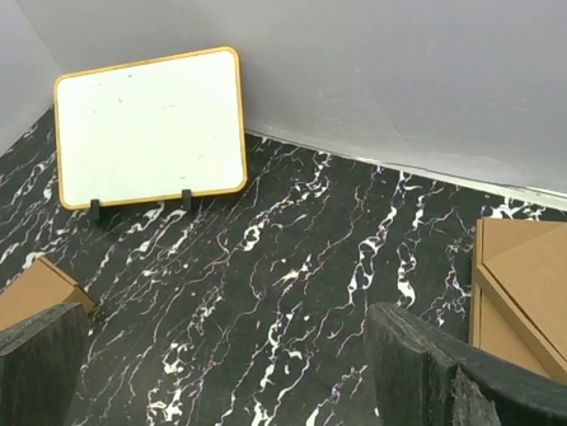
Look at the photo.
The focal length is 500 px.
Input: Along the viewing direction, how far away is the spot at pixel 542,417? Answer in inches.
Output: 2.7in
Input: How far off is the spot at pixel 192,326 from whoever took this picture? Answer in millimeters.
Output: 615mm
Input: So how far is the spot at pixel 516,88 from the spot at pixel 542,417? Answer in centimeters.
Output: 58.4cm
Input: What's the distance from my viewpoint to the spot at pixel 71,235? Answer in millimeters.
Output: 755mm
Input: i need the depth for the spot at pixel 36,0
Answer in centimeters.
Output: 89.0cm
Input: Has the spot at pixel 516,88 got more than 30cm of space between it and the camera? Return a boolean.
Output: true
